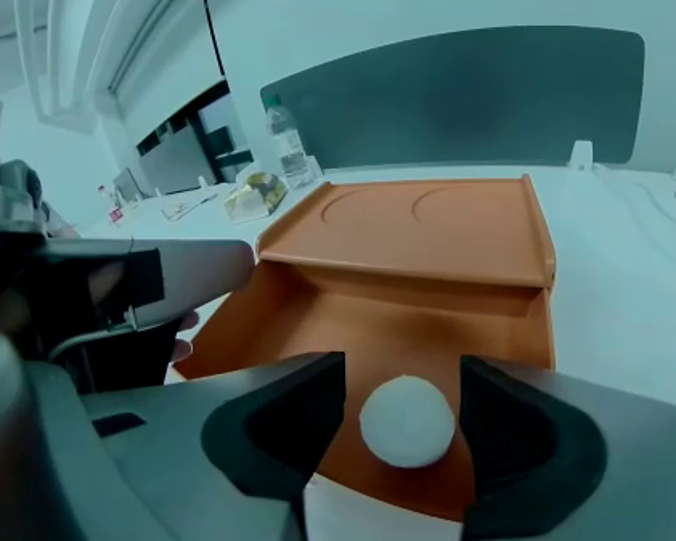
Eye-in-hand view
The spot at pixel column 450, row 148 from the spot at pixel column 431, row 230, distance? Answer in mm. Digits only.

336

Work out how far the spot at pixel column 215, row 116 is from the camera's viewpoint. Answer in mm. Digits only.

1823

When you look at this picture and think about how far things are from the camera, which would you say is nearer, the spot at pixel column 370, row 264 or the spot at pixel column 463, row 61?

spot at pixel column 370, row 264

From the camera's point of view, is the spot at pixel column 564, row 220 more than 100 mm away? Reply YES or NO.

YES

Which is at a greater distance from the camera, the spot at pixel column 357, row 185 or the spot at pixel column 431, row 230?

spot at pixel column 357, row 185

Distance of the spot at pixel column 450, row 148 from the lens? Answer in mm. Digits only.

405

